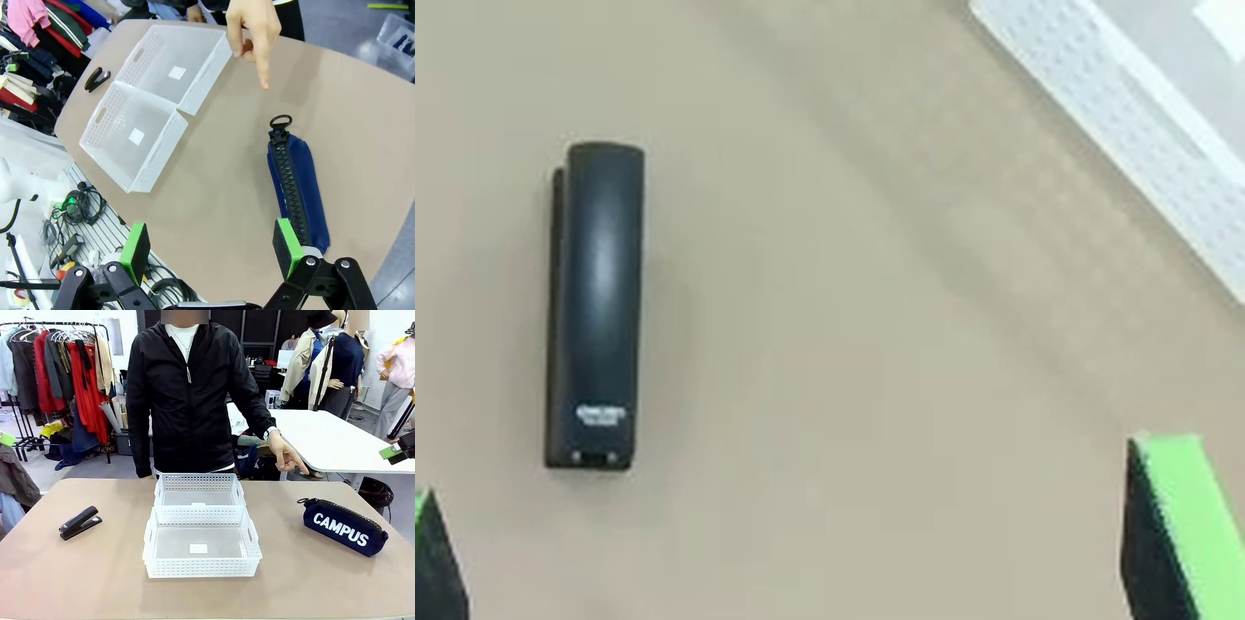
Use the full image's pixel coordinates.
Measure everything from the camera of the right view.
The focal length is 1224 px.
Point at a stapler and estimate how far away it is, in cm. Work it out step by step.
Pixel: (595, 304)
Endpoints: (590, 470), (599, 144)
Size in pixels = √((599 − 590)² + (470 − 144)²) = 326 px
True size ≈ 11.7 cm
Depth = focal length × true size ÷ size in pixels = 1224 × 11.7 ÷ 326 = 43.9 cm
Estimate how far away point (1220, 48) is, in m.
0.57
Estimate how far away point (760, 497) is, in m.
0.46
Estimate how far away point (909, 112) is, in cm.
53.1
